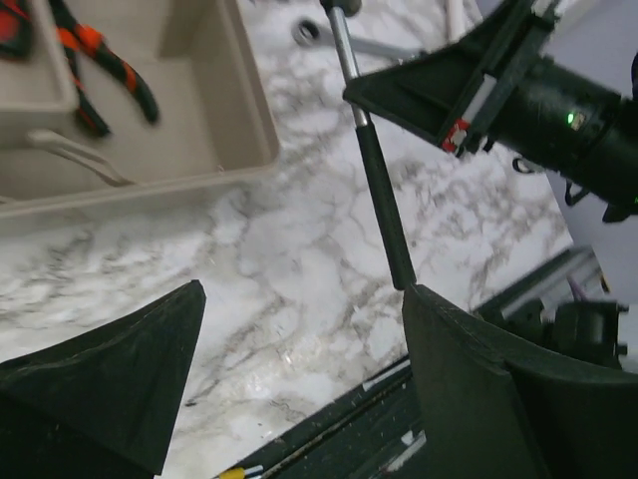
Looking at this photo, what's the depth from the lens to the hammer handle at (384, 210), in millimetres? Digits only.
286

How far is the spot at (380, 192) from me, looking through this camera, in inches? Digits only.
11.3

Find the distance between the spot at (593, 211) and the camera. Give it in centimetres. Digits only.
68.0

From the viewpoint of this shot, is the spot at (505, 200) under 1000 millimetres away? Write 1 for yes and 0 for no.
1

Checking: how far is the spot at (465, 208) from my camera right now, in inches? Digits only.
22.2

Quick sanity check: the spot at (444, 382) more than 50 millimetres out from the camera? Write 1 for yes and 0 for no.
1

